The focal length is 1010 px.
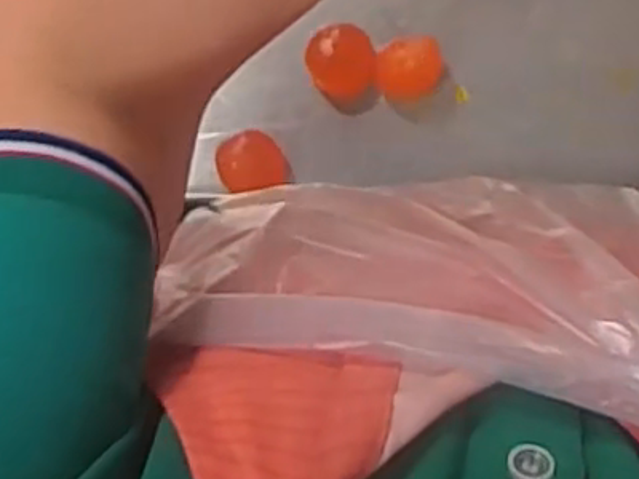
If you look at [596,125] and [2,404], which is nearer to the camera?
[2,404]

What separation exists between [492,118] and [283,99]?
10.1 cm

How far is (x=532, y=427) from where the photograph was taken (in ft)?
0.886

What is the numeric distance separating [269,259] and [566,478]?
0.109 m

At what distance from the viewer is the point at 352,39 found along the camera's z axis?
1.524ft

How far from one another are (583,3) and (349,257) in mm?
230

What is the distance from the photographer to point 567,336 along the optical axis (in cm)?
27.8

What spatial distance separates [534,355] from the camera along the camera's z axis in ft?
0.869

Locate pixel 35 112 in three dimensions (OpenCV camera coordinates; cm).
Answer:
(-7.6, -3.4, 26.7)

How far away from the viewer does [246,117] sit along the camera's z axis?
0.489 m

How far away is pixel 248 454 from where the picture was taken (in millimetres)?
243

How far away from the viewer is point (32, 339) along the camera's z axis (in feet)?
0.781

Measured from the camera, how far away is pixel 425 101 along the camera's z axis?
483 mm

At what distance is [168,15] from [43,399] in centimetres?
10.2

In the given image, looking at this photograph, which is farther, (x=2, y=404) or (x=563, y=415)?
(x=563, y=415)

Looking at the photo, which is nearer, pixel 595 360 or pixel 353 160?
pixel 595 360

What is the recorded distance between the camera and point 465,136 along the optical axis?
485 mm

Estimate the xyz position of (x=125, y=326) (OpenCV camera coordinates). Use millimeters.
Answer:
(-50, 23, 259)

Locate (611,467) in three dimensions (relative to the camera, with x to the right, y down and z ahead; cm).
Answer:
(7.5, 5.9, 26.7)

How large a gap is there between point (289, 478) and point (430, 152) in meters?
0.273

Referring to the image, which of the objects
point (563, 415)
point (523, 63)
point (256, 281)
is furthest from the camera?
point (523, 63)

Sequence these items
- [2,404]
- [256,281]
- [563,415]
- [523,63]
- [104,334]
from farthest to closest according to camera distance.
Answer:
[523,63] → [256,281] → [563,415] → [104,334] → [2,404]
